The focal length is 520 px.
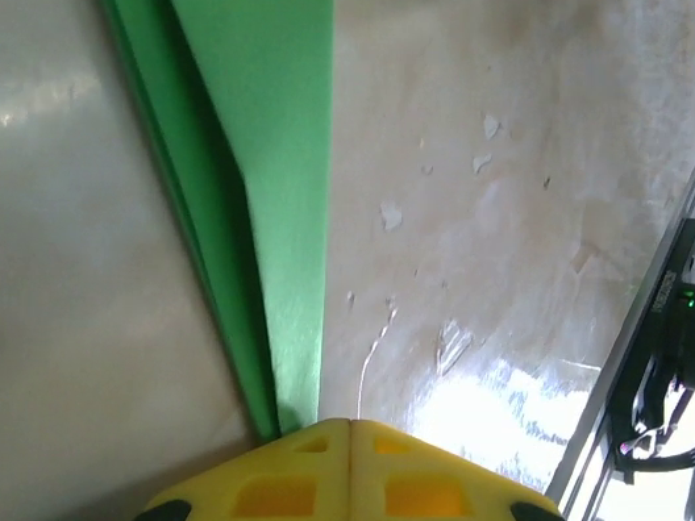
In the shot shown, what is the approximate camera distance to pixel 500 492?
0.067 meters

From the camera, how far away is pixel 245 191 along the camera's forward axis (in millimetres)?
75

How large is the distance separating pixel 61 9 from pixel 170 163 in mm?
21

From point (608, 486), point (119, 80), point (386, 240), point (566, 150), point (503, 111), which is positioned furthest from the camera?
point (608, 486)

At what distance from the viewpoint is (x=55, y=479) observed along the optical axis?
0.062 metres

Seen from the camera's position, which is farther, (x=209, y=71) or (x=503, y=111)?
(x=503, y=111)

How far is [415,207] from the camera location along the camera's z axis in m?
0.113

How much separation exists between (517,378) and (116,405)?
0.132 meters

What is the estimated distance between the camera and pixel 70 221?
0.197ft

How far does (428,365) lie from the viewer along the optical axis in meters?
0.124

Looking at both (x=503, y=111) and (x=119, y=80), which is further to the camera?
(x=503, y=111)

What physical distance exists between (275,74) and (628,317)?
0.256 metres

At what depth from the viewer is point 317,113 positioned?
83 millimetres

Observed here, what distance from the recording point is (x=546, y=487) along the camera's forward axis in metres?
0.199

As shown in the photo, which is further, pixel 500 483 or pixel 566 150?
pixel 566 150

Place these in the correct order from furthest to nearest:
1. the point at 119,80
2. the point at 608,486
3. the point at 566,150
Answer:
the point at 608,486 > the point at 566,150 > the point at 119,80

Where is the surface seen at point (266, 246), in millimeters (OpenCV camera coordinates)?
(-12, -2, 79)

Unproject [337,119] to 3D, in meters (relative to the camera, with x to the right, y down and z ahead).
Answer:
(-0.002, -0.025, 0.092)

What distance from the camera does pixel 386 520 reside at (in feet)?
0.201

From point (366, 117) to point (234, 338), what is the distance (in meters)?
0.048

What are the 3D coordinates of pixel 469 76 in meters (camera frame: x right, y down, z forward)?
(0.029, -0.044, 0.125)

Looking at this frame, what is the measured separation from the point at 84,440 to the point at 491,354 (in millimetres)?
114

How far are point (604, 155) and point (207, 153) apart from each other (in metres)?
0.191
